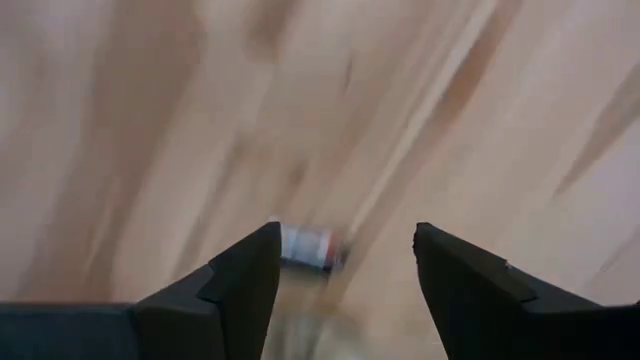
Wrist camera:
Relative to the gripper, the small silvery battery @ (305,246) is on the left.
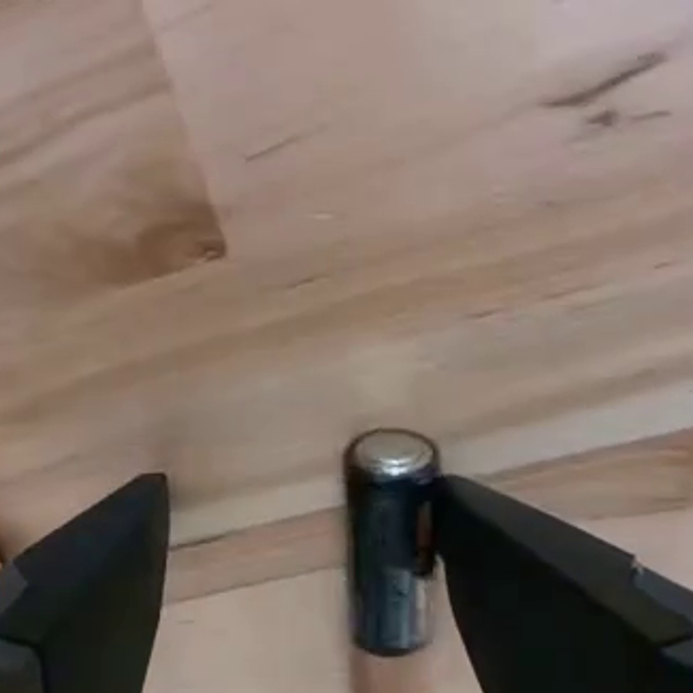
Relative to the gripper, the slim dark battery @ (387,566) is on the right.
